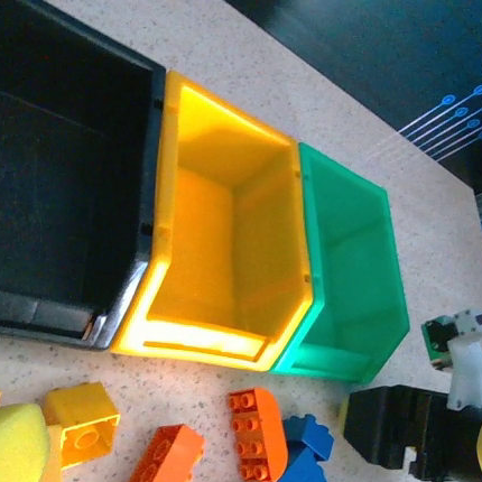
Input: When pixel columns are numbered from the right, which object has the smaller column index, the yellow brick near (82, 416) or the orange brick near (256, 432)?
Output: the orange brick
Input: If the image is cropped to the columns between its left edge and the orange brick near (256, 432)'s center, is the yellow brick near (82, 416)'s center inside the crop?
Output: yes
